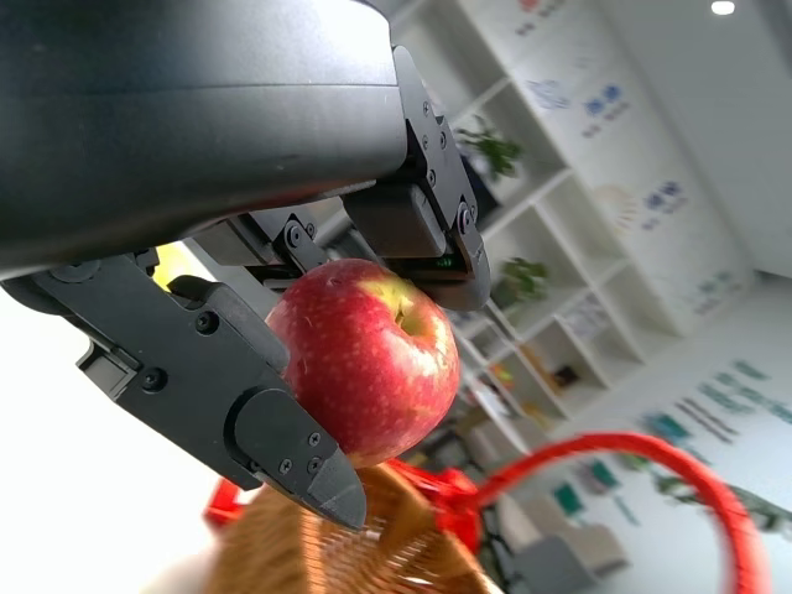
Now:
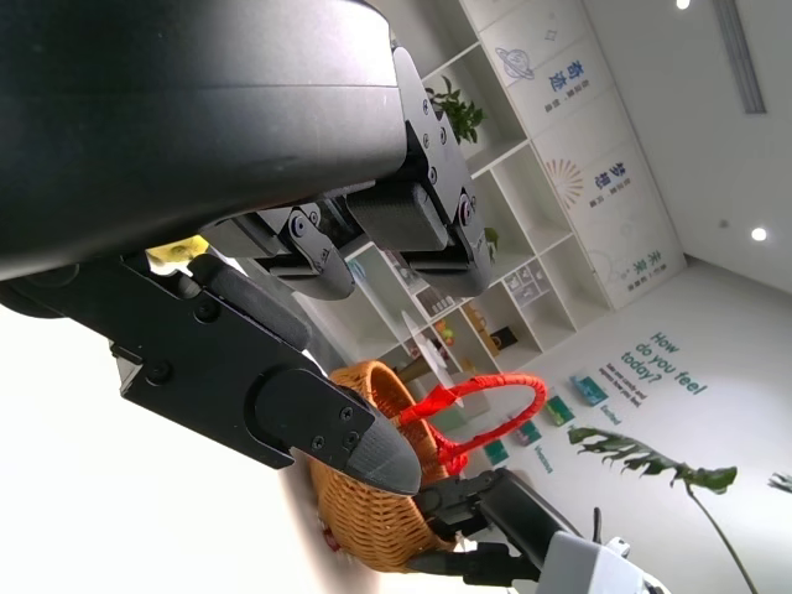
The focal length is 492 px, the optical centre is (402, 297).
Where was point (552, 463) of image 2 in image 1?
[638, 515]
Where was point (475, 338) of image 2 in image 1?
[535, 379]
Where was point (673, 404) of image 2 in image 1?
[772, 439]
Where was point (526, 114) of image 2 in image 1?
[565, 143]
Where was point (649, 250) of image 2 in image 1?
[715, 270]
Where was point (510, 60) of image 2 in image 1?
[542, 91]
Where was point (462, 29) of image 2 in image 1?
[488, 66]
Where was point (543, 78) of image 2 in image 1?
[580, 105]
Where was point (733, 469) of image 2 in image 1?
out of view
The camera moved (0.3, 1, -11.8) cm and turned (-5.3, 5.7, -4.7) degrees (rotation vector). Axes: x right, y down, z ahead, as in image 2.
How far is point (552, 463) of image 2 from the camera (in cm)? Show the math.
Match in image 1: (638, 515)
Lens distortion: small
Without the rotation = (638, 515) rotated by (5.3, -5.7, 4.7) degrees = (558, 470)
Shift in y = 470 - 463 = 7 px, too small to triangulate
Estimated depth ≈ 324.7 cm
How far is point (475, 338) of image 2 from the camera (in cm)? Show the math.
Match in image 1: (535, 379)
Lens distortion: small
Without the rotation = (535, 379) rotated by (5.3, -5.7, 4.7) degrees = (477, 340)
Shift in x = 477 - 475 = 2 px, too small to triangulate
Estimated depth ≈ 424.3 cm
